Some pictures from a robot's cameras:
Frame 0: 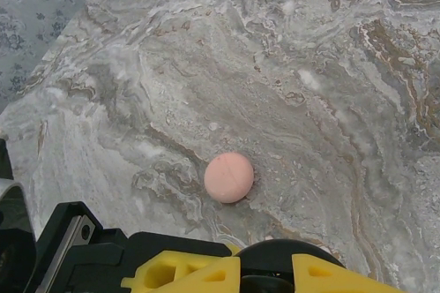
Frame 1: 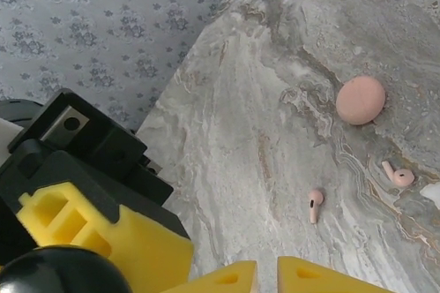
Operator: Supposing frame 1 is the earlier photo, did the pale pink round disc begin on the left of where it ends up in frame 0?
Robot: No.
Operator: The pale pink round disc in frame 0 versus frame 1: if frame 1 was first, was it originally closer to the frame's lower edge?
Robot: No.
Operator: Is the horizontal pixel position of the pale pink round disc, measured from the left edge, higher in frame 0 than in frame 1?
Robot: No.
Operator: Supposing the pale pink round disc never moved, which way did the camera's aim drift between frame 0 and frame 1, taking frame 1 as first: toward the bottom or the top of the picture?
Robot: The top.
